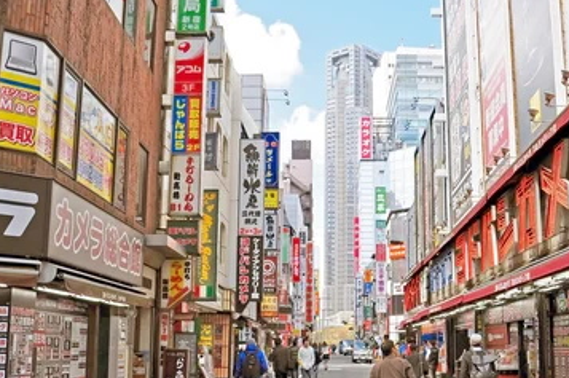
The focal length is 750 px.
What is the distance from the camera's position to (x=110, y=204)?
15.0 m

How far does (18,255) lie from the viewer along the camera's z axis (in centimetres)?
1069

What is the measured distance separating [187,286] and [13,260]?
924 centimetres

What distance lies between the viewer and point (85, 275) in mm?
12246

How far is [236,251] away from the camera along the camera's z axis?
35.9 metres

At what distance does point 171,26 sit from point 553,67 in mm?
9839

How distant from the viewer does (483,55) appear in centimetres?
2878

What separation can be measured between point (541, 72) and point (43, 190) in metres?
14.4

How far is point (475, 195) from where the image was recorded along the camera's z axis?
2945cm

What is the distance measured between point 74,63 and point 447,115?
2901cm

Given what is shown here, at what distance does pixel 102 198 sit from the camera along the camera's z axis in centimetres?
1444

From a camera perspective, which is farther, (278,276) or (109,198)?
(278,276)

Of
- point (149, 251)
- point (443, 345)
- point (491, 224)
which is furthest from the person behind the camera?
point (443, 345)

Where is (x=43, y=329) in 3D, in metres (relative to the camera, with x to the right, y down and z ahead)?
(-3.97, 2.32, 12.58)

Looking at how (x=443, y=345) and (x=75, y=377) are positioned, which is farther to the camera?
(x=443, y=345)

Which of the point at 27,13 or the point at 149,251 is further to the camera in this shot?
the point at 149,251

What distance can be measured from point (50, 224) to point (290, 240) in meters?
63.0

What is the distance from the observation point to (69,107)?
1243 centimetres

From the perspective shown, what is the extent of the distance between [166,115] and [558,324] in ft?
37.1

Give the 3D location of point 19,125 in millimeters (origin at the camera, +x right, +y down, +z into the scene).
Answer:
(-3773, -906, 11007)

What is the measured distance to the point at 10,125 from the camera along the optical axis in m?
10.9

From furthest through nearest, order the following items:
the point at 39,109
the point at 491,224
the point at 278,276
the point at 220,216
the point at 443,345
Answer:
the point at 278,276
the point at 443,345
the point at 220,216
the point at 491,224
the point at 39,109

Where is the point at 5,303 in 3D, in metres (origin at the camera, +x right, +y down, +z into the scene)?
(-3.84, 1.59, 10.56)
